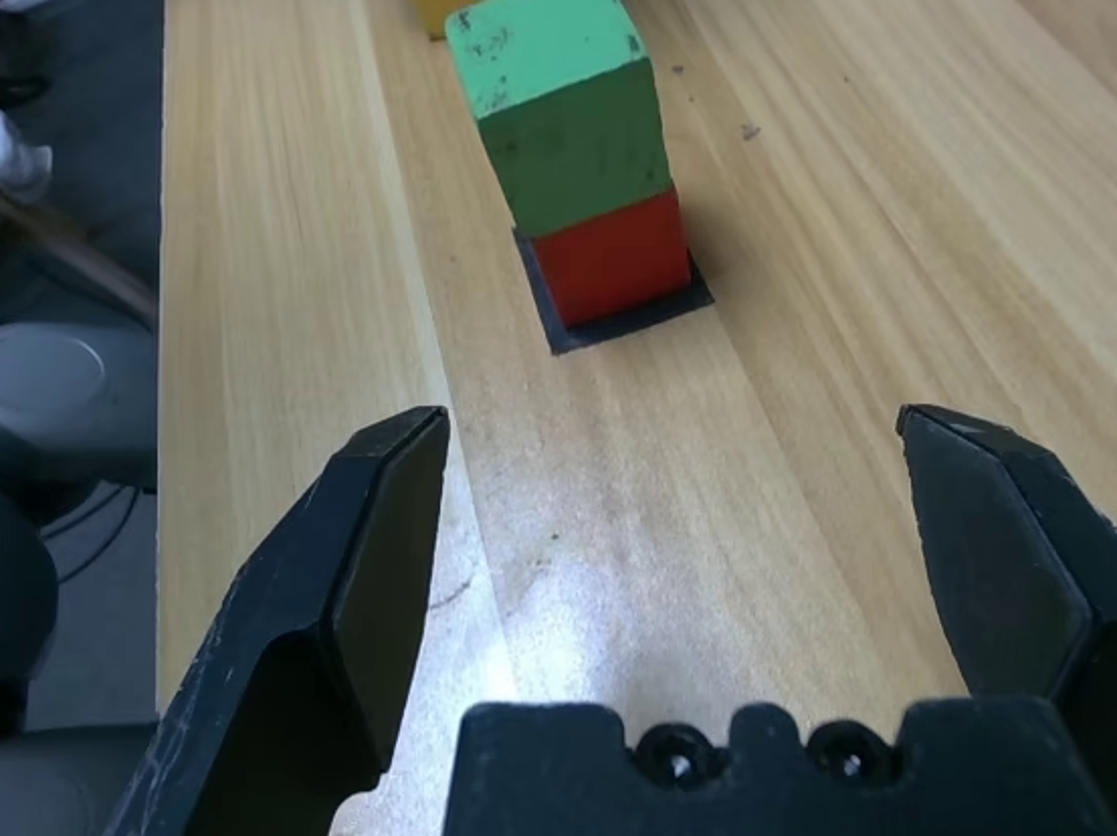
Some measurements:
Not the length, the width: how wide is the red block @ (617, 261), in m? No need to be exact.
0.04

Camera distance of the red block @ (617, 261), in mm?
213

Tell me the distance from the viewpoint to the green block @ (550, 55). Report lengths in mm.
172

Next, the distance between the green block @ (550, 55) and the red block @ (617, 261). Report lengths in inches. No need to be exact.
2

